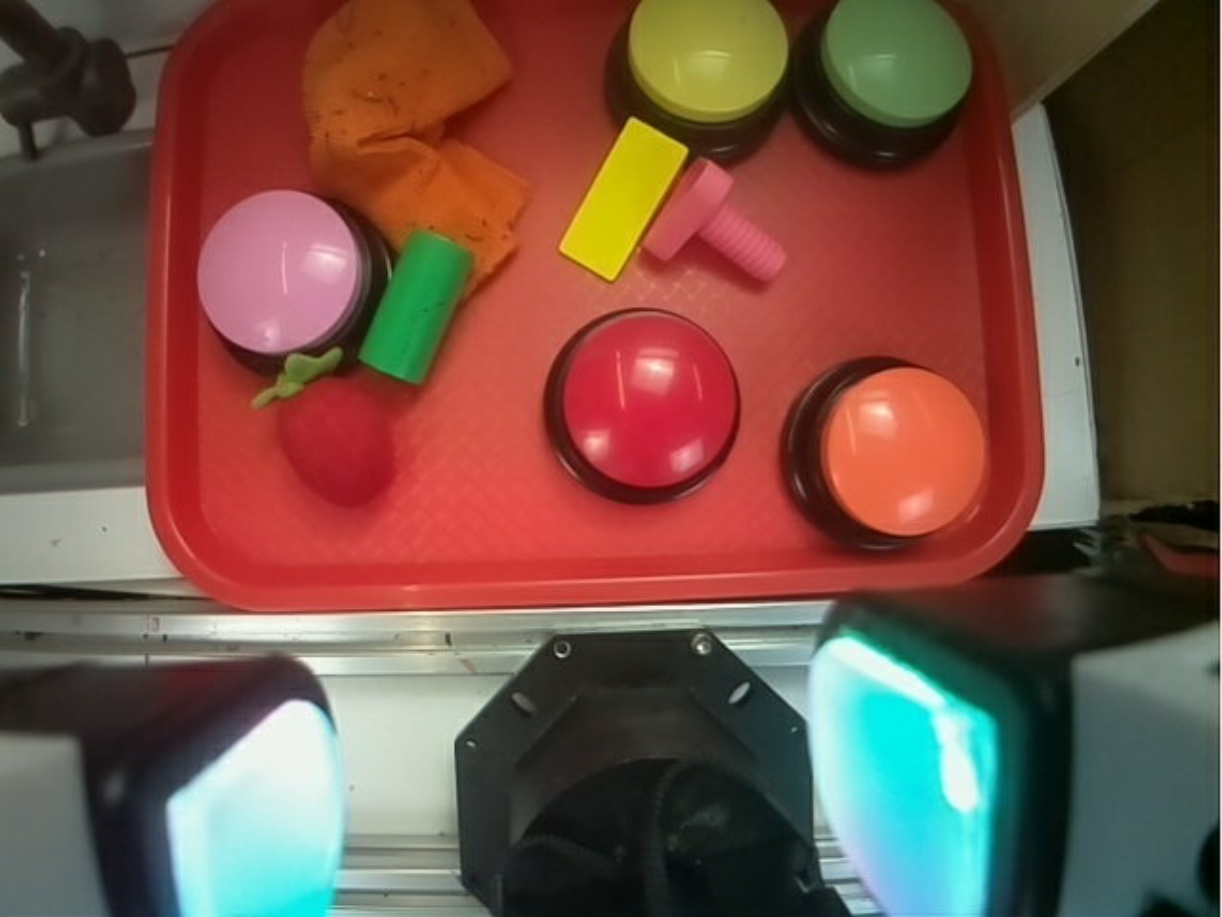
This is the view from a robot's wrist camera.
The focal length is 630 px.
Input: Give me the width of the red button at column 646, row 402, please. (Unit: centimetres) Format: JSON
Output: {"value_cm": 8.2}
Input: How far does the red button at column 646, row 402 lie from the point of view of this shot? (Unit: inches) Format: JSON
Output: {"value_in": 10.0}
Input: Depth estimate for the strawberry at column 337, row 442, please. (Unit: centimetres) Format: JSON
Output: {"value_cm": 24.4}
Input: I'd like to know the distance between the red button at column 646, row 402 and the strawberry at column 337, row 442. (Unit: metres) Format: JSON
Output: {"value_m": 0.123}
